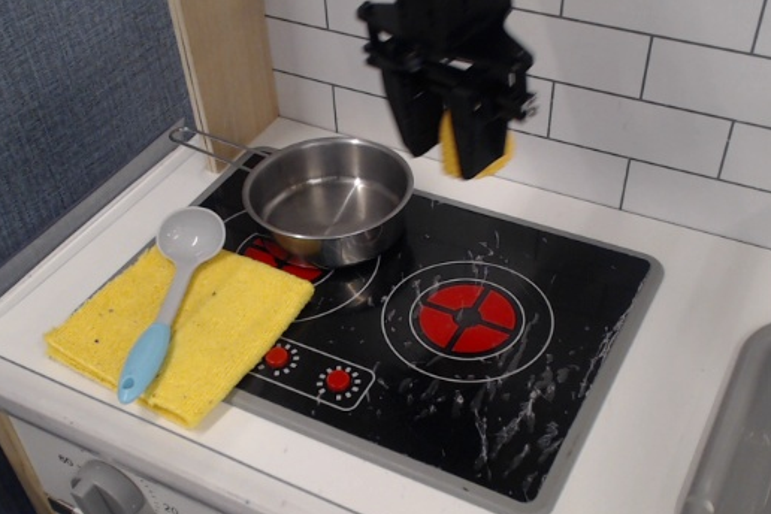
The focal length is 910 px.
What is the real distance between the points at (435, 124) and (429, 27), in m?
0.072
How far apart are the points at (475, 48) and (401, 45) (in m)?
0.050
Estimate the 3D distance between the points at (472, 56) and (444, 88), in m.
0.035
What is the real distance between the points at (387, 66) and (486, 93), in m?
0.055
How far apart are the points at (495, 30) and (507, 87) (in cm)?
2.5
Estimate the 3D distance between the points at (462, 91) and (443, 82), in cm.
2.4
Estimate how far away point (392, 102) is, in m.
0.436
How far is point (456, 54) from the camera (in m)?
0.387
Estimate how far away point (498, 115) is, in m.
0.406
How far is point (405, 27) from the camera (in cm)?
39.9
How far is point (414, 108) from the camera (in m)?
0.438
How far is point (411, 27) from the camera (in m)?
0.396
